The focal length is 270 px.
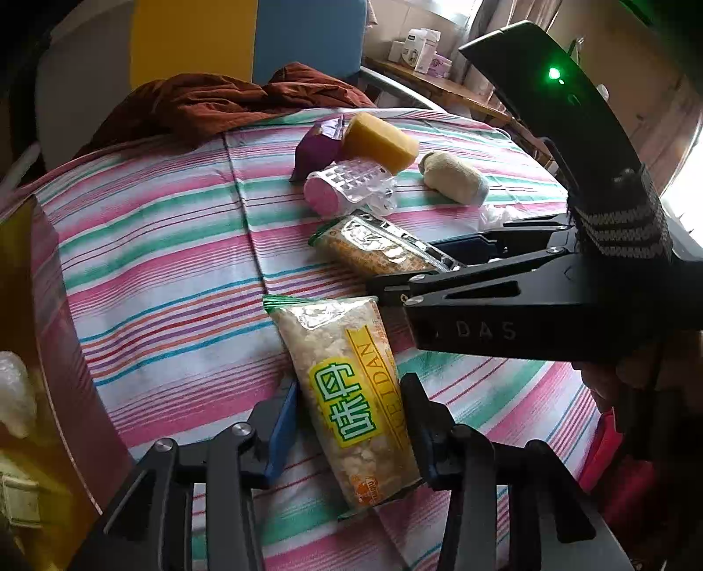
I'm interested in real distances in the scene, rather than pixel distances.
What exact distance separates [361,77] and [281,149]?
780 millimetres

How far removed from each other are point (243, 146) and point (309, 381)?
25.3 centimetres

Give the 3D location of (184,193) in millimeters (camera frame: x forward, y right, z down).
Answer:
(179, -137, -95)

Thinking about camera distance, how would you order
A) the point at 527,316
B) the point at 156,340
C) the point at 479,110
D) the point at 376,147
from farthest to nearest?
the point at 479,110
the point at 376,147
the point at 156,340
the point at 527,316

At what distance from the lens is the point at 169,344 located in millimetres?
120

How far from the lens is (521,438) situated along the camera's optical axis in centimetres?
13.4

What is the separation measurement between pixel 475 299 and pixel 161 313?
0.15 m

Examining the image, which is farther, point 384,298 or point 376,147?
point 376,147

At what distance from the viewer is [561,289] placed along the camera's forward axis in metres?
0.06

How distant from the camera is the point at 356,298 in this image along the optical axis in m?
0.13

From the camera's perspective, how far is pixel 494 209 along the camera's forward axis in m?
0.22

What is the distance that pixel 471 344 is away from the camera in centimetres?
7.9

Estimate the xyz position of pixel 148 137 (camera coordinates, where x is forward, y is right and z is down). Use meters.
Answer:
(0.210, -0.247, -0.210)

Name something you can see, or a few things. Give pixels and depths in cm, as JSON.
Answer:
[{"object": "striped cloth", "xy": [167, 272], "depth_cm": 14.0}, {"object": "pack", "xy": [374, 251], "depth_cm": 15.6}, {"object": "yellow-green label", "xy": [347, 395], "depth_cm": 10.3}]

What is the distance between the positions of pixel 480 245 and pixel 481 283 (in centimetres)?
8.3

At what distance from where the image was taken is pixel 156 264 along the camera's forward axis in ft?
0.46

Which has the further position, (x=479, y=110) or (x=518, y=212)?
(x=479, y=110)

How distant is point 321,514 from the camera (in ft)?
0.31
